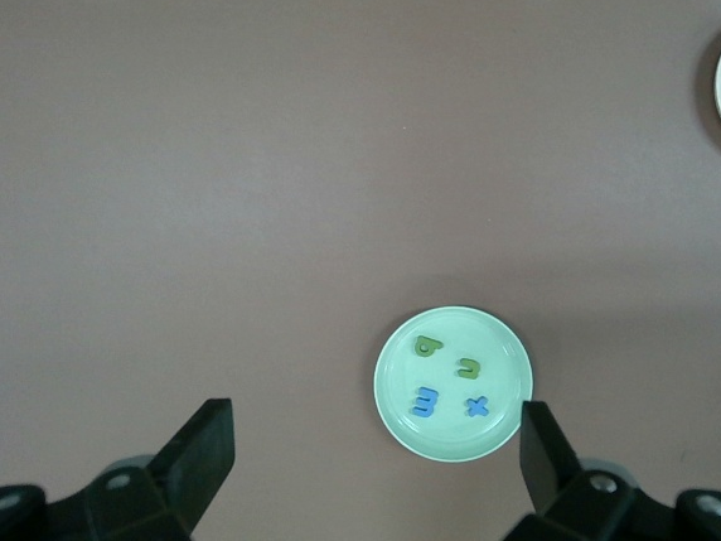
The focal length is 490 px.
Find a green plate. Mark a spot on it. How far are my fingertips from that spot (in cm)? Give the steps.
Where the fingertips would meet: pixel (376, 428), depth ≈ 16.4 cm
Green plate: pixel (451, 370), depth ≈ 63.5 cm
Ahead = object depth - fingertip depth = 63.5 - 16.4 = 47.1 cm
Right of the fingertips ≈ 6.8 cm
Down from the fingertips ≈ 10.2 cm
Distance = √(ahead² + right² + down²) = √(47.1² + 6.8² + 10.2²) = 48.7 cm
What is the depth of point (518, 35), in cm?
62.8
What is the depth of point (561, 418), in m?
0.644
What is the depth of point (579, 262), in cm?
63.8
